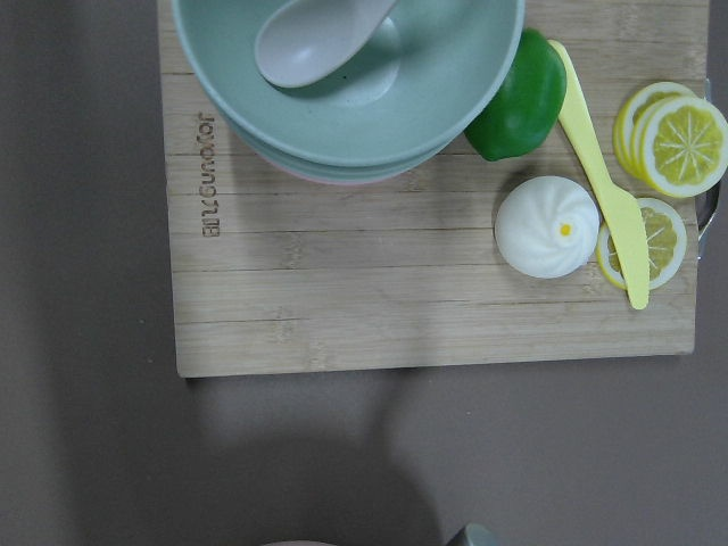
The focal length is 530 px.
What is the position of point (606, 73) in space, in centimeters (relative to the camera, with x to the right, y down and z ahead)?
(14.9, -12.2, 32.4)

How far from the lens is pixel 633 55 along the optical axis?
325 mm

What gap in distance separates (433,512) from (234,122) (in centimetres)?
28.9

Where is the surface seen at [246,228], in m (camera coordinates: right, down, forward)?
(-0.070, -0.026, 0.310)

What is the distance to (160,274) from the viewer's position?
1.063ft

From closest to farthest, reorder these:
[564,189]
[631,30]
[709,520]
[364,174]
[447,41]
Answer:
[364,174] < [447,41] < [564,189] < [631,30] < [709,520]

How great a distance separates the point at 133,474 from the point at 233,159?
0.210m

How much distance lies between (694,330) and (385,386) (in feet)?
0.711

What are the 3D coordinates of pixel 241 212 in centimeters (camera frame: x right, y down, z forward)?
(-7.3, -3.5, 30.9)

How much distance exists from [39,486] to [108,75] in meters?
0.258

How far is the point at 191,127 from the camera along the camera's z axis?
0.988 feet

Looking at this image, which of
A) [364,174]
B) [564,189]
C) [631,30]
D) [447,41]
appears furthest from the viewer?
[631,30]

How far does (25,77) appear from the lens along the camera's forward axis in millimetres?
305

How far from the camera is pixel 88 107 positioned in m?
0.310

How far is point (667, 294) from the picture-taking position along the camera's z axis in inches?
13.47

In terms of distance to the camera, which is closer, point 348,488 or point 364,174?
point 364,174

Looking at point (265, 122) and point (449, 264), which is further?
point (449, 264)

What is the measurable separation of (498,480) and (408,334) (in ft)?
0.414

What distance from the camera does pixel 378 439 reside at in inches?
13.72

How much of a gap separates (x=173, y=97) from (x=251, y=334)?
14.4 centimetres

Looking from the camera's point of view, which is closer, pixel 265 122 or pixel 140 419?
pixel 265 122

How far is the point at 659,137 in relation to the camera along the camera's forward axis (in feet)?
1.032

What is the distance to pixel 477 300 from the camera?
12.96 inches
